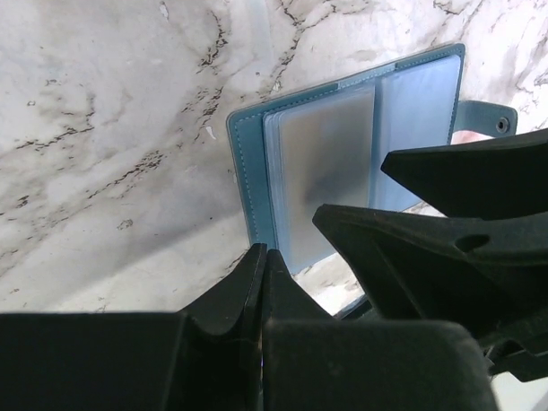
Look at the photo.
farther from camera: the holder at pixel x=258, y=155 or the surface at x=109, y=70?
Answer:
Farther: the holder at pixel x=258, y=155
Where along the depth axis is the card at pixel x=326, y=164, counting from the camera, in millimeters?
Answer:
Close to 178 mm.
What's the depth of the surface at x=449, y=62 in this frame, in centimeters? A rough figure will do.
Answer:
Its depth is about 20 cm.
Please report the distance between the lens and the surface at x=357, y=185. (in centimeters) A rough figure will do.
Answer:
About 20 cm.
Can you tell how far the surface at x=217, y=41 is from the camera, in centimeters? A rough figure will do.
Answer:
About 13 cm from the camera.
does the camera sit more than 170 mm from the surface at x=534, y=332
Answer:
No
